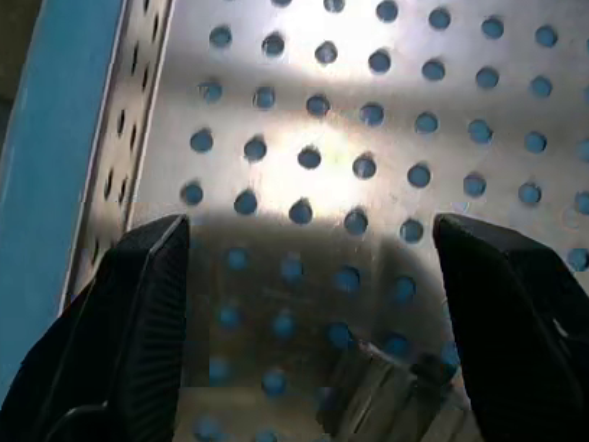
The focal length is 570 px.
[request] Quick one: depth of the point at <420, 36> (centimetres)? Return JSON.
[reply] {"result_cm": 16.2}
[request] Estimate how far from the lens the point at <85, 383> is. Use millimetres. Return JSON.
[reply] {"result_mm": 62}
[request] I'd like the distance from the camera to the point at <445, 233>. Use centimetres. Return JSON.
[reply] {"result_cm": 10.5}
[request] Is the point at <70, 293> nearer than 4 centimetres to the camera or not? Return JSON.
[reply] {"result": false}
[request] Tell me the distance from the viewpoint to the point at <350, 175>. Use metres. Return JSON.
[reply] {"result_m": 0.152}
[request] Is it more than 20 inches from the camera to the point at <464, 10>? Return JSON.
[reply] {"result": false}
